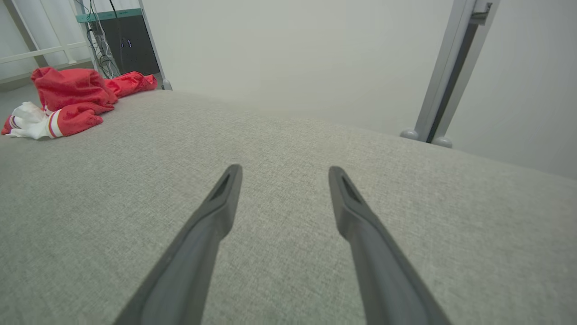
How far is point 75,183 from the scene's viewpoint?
0.198 m

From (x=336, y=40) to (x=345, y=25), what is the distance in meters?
0.037

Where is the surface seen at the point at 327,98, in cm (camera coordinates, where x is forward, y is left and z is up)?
(59.5, -10.8, 16.6)

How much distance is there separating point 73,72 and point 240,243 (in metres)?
0.382

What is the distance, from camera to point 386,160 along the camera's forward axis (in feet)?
0.738

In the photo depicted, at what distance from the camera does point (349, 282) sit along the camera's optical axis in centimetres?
12.0

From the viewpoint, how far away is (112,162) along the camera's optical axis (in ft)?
0.737

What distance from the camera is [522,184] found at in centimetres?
19.8

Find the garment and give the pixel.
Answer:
(67, 99)

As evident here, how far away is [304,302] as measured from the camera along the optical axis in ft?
0.371

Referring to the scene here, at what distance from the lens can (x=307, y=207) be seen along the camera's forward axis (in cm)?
16.7

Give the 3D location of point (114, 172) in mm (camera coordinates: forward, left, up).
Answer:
(209, 167, -13)

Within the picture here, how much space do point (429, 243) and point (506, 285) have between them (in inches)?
1.68

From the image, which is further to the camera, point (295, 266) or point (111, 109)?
point (111, 109)

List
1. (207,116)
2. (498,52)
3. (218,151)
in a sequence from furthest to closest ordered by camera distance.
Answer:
(498,52) > (207,116) > (218,151)

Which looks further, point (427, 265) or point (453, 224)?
point (453, 224)

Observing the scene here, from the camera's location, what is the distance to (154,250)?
0.458 ft

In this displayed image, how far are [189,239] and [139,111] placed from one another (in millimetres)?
368

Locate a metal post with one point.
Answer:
(450,72)
